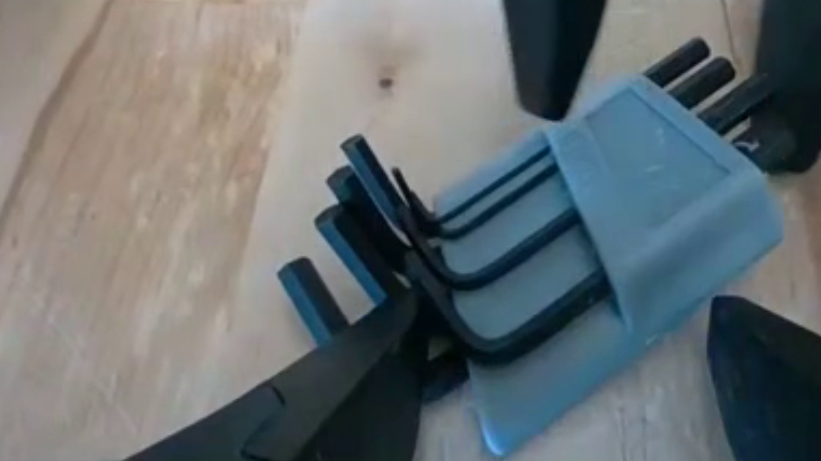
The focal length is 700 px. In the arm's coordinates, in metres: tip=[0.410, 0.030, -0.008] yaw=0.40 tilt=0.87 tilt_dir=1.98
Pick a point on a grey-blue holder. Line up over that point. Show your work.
Grey-blue holder: at (649, 216)
Where the gripper would land: (577, 330)
Gap right in the image ≈ 0.011 m
Gap up in the image ≈ 0.013 m
Image right, in the arm's axes = (cos(yaw), sin(yaw)) = (cos(0.40), sin(0.40)) = (0.921, 0.389)
Image up, in the arm's axes = (-sin(yaw), cos(yaw)) = (-0.389, 0.921)
Move = gap right × image right + gap up × image up = 0.011 × (0.921, 0.389) + 0.013 × (-0.389, 0.921) = (0.005, 0.016) m
New position = tip + move = (0.410, 0.030) + (0.005, 0.016) = (0.415, 0.046) m
Length of the move = √(0.005² + 0.016²) = 0.017 m
Lined up to begin with (within 0.02 m)? 0.017 < 0.02, so yes
